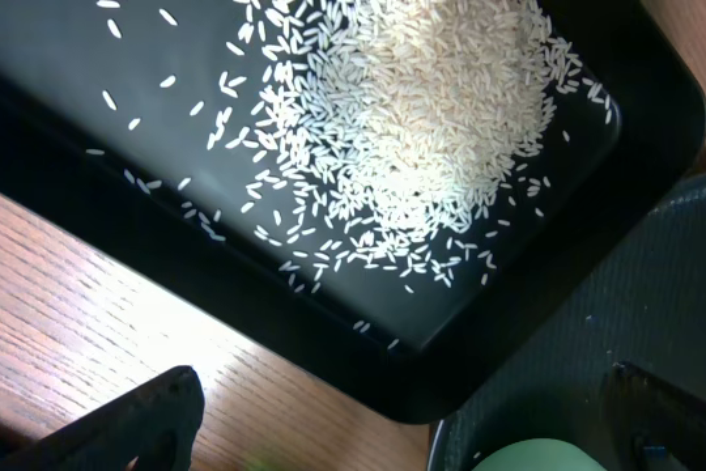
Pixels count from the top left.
What lateral offset separates the black tray at (55, 59) from the gripper's fingertips? Answer in cm. A rough figure will do.
13 centimeters left.
What advance is still needed to bring the fingertips level with the black tray at (55, 59)? Answer in cm. A rough figure will do.
10 centimeters.
